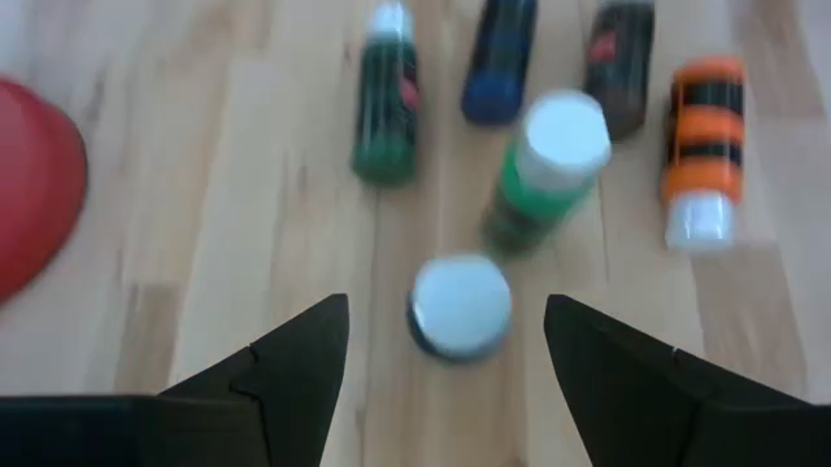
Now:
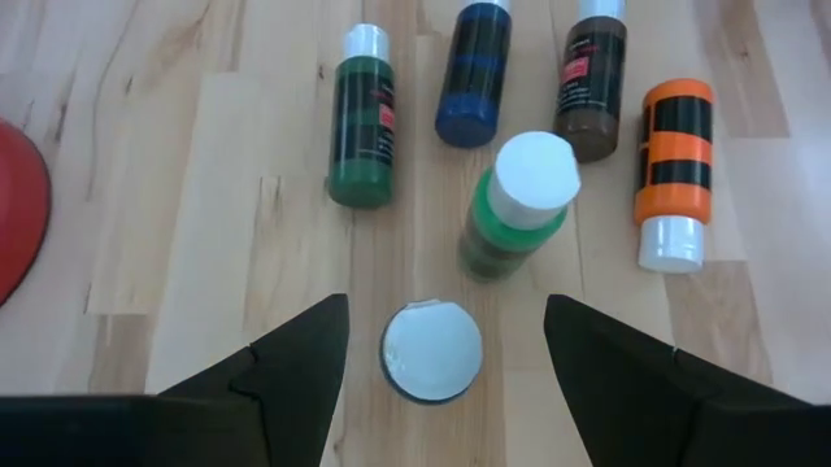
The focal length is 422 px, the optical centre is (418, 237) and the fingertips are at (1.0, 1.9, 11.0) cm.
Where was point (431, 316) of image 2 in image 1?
[461, 271]
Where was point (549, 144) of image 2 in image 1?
[580, 106]
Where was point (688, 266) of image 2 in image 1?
[718, 245]
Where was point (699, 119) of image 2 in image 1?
[730, 97]
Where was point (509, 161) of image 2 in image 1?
[540, 123]
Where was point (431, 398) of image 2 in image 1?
[458, 352]
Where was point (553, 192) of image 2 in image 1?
[585, 152]
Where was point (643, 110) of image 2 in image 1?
[671, 90]
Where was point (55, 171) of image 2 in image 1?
[91, 147]
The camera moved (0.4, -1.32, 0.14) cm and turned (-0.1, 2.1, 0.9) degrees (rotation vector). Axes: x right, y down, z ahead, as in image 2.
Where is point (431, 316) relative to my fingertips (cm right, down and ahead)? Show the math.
Match in image 1: (461, 271)
Lens distortion: small
Corrected for the turn = (461, 271) rotated by (0.1, -2.1, -0.9) degrees = (446, 270)
Disparity in y = 270 - 316 = -46 px
Pixels from centre = 270 - 237 = 33 px
Depth = (focal length * move down - pixels from centre * move ahead) / disparity = (422 * (-1.32) - 33 * 0.14) / (-46) = (-557.04 - 4.62) / (-46) = -561.66 / (-46) = 12.2 cm
Right of the camera = (x - centre x) * depth / focal length = (431 - 418) * 12.2 / 422 = 0.4 cm
Down from the camera = (y - centre y) * depth / focal length = (316 - 237) * 12.2 / 422 = 2.3 cm
Offset = (right, down, depth) - fingertips = (0.4, 2.3, 12.2) - (1.0, 1.9, 11.0) = (-0.6, 0.4, 1.2) cm
Between the fingers? maybe
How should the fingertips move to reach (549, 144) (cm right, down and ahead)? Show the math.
Match in image 1: (580, 106)
Lens distortion: small
Corrected for the turn = (580, 106) rotated by (0.1, -2.1, -0.9) degrees = (561, 105)
Disparity in y = 105 - 144 = -39 px
Pixels from centre = 105 - 237 = -132 px
Depth = (focal length * move down - pixels from centre * move ahead) / disparity = (422 * (-1.32) - (-132) * 0.14) / (-39) = (-557.04 - (-18.48)) / (-39) = -538.56 / (-39) = 13.8 cm
Right of the camera = (x - centre x) * depth / focal length = (549 - 418) * 13.8 / 422 = 4.3 cm
Down from the camera = (y - centre y) * depth / focal length = (144 - 237) * 13.8 / 422 = -3.0 cm
Offset = (right, down, depth) - fingertips = (4.3, -3.0, 13.8) - (1.0, 1.9, 11.0) = (3.3, -4.9, 2.8) cm
Between the fingers? no
